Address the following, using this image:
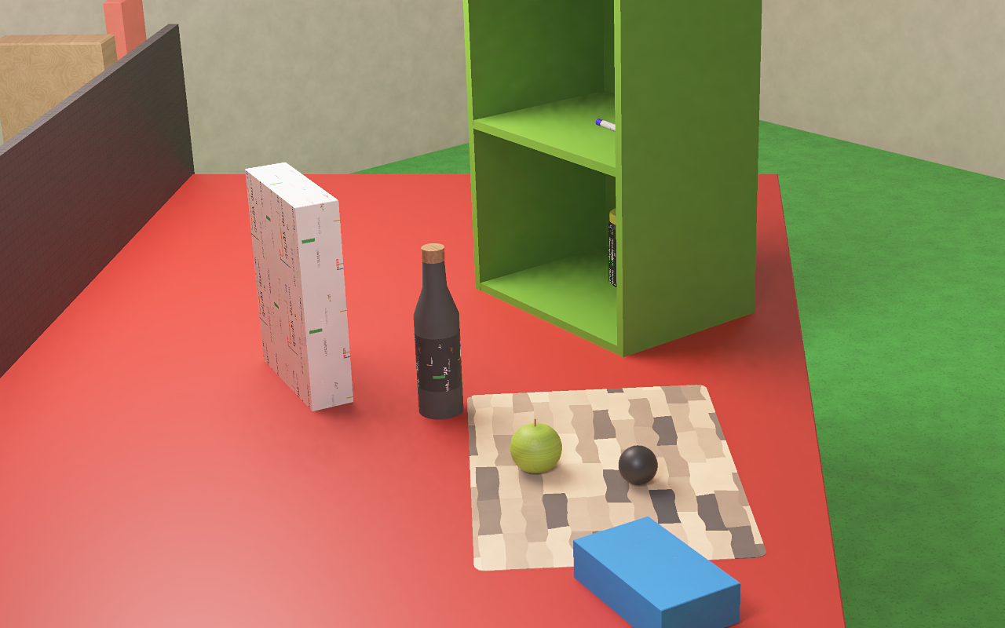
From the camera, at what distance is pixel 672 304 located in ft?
7.83

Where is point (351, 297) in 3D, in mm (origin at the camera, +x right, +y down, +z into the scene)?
(-238, -25, 2612)

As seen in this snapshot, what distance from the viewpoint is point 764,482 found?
1995mm

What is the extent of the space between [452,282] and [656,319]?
419 millimetres

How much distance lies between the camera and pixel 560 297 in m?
2.55

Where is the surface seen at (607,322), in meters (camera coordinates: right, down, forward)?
(0.155, 0.012, 2.448)

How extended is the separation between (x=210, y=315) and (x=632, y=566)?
1.05 m

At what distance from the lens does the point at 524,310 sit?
253.4 cm

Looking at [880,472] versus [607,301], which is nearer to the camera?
[607,301]

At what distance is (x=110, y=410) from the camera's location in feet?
7.39

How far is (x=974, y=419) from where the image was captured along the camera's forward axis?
3773 millimetres

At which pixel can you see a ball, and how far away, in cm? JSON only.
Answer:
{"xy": [637, 465], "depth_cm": 197.1}

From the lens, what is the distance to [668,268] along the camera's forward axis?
2.36m

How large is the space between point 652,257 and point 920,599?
1114mm

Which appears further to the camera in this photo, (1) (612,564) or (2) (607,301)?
(2) (607,301)

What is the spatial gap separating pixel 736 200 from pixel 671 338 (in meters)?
0.22

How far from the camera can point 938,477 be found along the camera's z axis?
3520mm

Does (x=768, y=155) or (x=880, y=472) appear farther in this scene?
(x=768, y=155)
